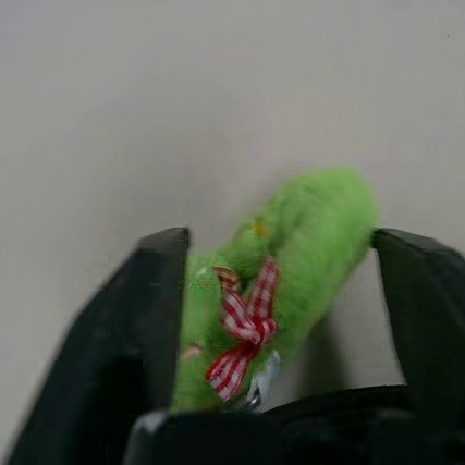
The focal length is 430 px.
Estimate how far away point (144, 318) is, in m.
0.066
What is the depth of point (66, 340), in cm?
6.7
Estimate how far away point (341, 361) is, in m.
0.114
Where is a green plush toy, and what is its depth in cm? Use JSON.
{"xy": [289, 258], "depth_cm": 10.3}
